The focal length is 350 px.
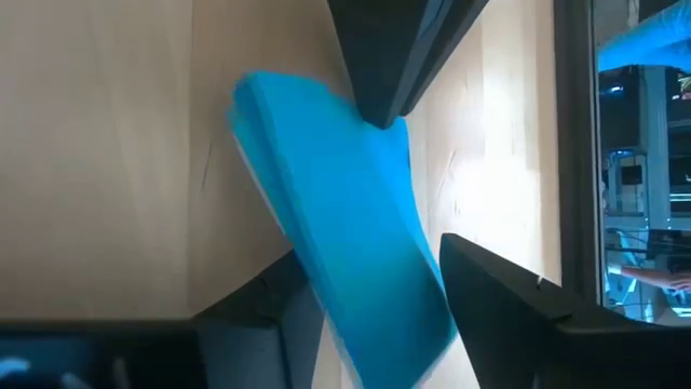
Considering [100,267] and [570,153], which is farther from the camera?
[570,153]

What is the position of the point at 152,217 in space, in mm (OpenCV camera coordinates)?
(-40, 5, 72)

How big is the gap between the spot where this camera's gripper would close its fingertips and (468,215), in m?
0.063

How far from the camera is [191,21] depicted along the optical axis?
7.7 cm

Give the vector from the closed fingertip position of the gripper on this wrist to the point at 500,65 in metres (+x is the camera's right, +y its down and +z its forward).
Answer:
(0.065, -0.081, 0.061)

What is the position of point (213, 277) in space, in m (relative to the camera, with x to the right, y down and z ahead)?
(-0.030, 0.019, 0.080)

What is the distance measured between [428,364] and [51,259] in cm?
9.0

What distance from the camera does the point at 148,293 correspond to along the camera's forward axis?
7.2 cm

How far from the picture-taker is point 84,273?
6.5cm

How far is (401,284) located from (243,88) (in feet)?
0.215

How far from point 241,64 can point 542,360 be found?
3.50 inches

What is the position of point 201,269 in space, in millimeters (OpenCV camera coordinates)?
(-32, 17, 78)

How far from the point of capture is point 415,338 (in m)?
0.094

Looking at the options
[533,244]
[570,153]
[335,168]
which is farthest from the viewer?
[570,153]

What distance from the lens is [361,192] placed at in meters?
0.098

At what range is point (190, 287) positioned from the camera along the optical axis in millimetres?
77

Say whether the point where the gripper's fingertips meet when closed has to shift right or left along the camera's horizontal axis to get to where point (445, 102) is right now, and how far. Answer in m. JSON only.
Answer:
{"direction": "right", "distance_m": 0.030}

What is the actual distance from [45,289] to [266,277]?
0.039m

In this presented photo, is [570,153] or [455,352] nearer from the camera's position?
[455,352]

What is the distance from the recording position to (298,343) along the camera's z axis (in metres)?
0.076

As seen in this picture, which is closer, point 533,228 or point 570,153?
point 533,228

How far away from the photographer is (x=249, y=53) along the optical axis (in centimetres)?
8.7

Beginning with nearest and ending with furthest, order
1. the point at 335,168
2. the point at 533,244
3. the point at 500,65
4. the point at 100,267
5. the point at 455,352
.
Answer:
1. the point at 100,267
2. the point at 335,168
3. the point at 455,352
4. the point at 500,65
5. the point at 533,244

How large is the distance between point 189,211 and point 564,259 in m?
0.237

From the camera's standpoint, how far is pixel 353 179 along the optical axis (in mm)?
97

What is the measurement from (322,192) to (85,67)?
2.18 inches

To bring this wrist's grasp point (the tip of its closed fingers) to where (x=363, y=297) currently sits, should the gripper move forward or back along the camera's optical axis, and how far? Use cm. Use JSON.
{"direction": "back", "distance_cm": 1.9}
